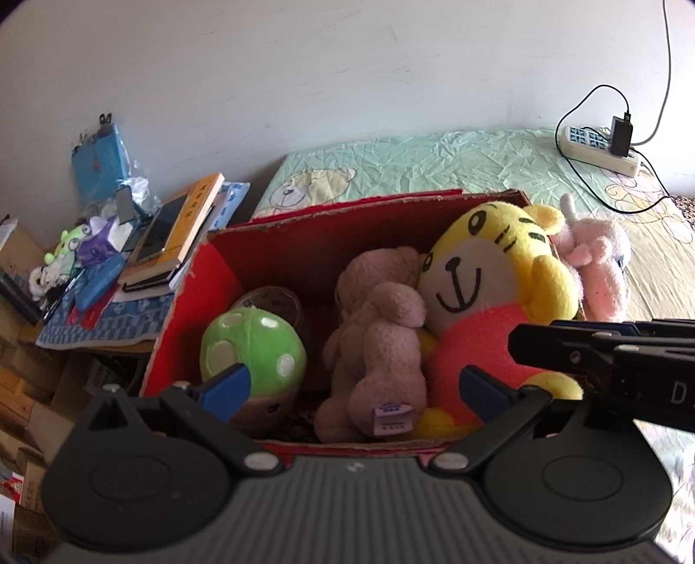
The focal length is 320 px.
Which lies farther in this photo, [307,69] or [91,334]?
[307,69]

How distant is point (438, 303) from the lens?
21.5 centimetres

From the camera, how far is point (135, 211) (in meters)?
0.635

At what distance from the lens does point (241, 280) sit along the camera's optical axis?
13.28 inches

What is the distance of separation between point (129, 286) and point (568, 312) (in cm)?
63.8

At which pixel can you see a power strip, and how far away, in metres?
(599, 147), 0.433 metres

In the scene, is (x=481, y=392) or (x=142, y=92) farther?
(x=142, y=92)

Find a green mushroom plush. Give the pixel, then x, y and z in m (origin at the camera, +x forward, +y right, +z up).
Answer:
[247, 342], at (0.193, -0.070, -0.034)

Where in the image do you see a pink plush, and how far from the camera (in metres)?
(599,256), 0.252 metres

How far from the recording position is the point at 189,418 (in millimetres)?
72

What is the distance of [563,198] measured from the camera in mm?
327

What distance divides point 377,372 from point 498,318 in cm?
7.8

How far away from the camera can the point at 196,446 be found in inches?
2.32

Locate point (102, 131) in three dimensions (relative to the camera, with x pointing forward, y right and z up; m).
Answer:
(0.566, -0.666, 0.408)

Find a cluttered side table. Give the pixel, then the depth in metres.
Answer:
[130,329], 0.437 metres

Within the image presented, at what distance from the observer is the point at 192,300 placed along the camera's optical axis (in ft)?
0.831

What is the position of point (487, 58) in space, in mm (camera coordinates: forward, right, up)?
(469, 247, 442)

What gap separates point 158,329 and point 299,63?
0.545m

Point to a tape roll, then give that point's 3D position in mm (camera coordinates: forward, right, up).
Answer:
(273, 299), at (323, -87, -11)

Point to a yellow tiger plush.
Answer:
[486,277]

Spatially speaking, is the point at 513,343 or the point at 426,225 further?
the point at 426,225

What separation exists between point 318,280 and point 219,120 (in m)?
0.541

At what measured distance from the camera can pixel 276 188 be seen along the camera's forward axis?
1.888 ft
